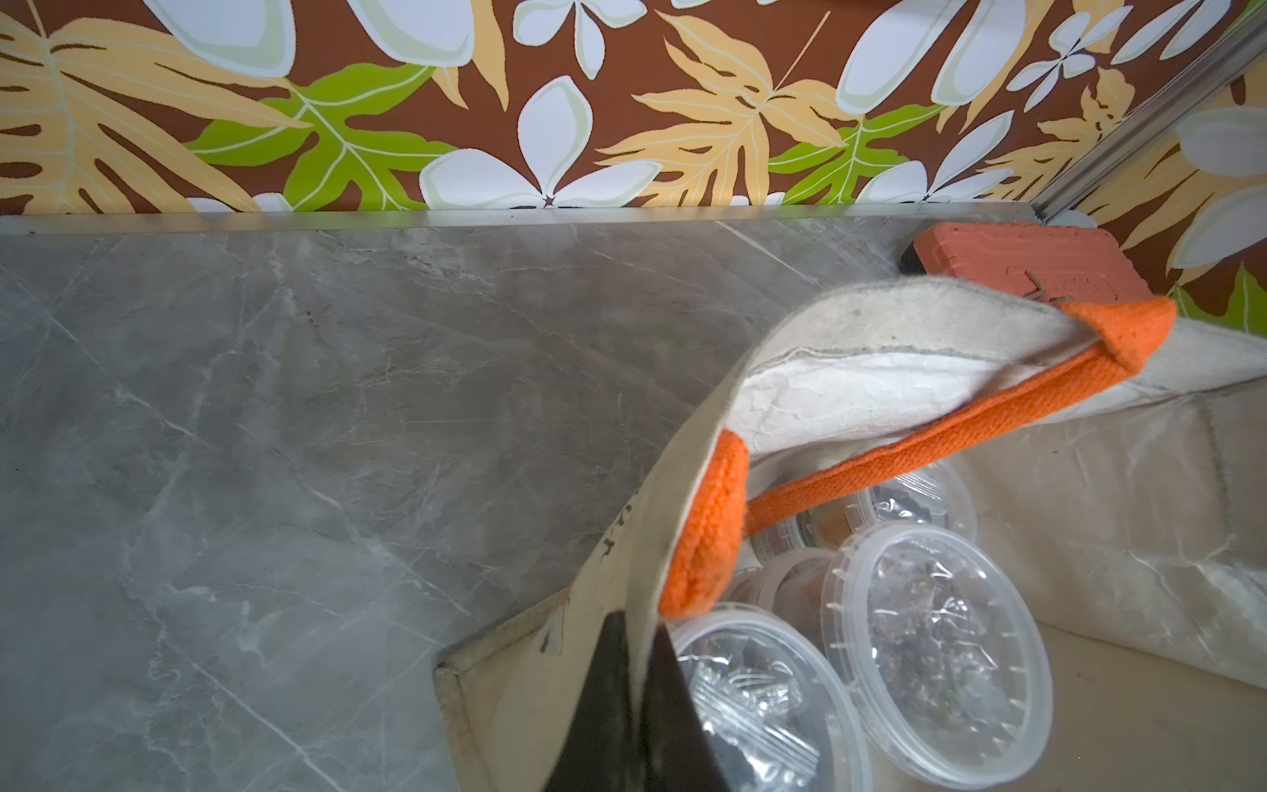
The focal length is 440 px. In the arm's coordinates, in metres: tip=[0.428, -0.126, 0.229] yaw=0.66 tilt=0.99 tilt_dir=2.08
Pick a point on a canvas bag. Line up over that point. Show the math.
Canvas bag: pixel (685, 439)
Where the gripper would land: (555, 651)
Offset right in the picture ~ 0.008 m
Offset up in the picture ~ 0.037 m
Picture right, in the arm's axes = (cos(yaw), sin(yaw)) = (cos(0.66), sin(0.66)) = (0.790, 0.613)
Picture up, in the arm's axes = (-sin(yaw), cos(yaw)) = (-0.613, 0.790)
Move = offset right * picture right + offset up * picture up = 0.008 * (0.790, 0.613) + 0.037 * (-0.613, 0.790) = (-0.016, 0.034) m
New position = tip + move = (0.428, -0.126) + (-0.016, 0.034) = (0.412, -0.092) m
Length of the move = sqrt((-0.016)**2 + 0.034**2) = 0.038 m
Lined up already (within 0.02 m)? 0.038 >= 0.02, so no
